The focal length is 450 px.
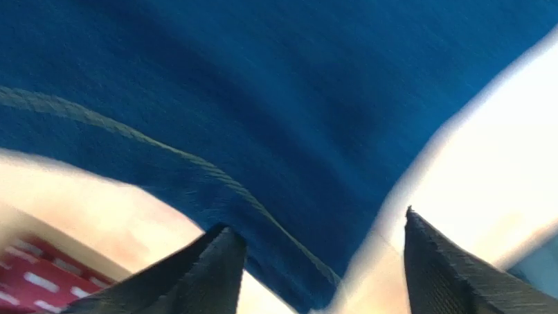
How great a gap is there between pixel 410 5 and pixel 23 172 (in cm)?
15.0

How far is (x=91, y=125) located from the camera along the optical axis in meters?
0.159

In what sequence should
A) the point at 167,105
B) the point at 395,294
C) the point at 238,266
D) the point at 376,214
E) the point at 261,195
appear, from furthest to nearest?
the point at 395,294
the point at 376,214
the point at 261,195
the point at 167,105
the point at 238,266

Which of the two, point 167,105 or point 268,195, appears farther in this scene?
point 268,195

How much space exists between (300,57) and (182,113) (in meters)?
0.045

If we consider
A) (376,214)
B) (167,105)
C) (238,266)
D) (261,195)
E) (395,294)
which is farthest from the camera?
(395,294)

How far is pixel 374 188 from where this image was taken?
7.54 inches

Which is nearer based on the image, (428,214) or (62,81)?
(62,81)

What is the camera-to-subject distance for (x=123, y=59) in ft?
0.484

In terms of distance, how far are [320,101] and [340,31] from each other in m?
0.026

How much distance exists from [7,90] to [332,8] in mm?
105

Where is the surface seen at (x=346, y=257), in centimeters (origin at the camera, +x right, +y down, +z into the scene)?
(3.3, 4.9, 21.5)

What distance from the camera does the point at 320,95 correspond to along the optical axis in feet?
0.527

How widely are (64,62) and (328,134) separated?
0.090 m

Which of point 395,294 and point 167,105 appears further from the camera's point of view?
point 395,294

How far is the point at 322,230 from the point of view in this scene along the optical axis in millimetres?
198

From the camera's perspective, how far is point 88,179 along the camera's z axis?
0.178 meters

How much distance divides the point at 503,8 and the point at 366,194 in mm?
90

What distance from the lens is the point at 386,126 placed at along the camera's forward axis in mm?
176

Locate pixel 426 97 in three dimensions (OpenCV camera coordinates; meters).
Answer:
(0.058, -0.023, 0.171)

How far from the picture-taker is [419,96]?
171 millimetres

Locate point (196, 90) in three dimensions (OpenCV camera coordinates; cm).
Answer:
(-2.7, -2.2, 15.5)

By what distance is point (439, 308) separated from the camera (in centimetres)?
9.8
